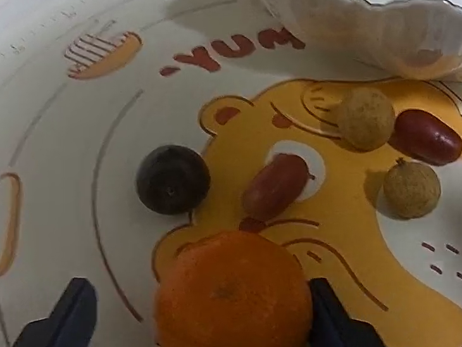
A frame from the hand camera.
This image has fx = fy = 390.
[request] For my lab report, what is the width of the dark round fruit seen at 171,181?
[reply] approx. 2.7 cm
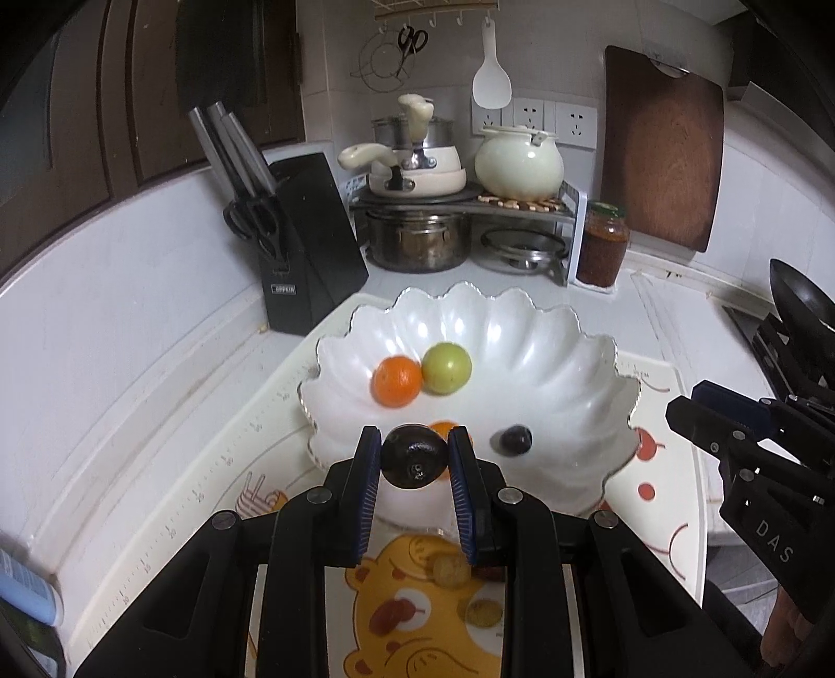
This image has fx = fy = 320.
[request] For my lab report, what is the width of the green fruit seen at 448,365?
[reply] approx. 4.9 cm
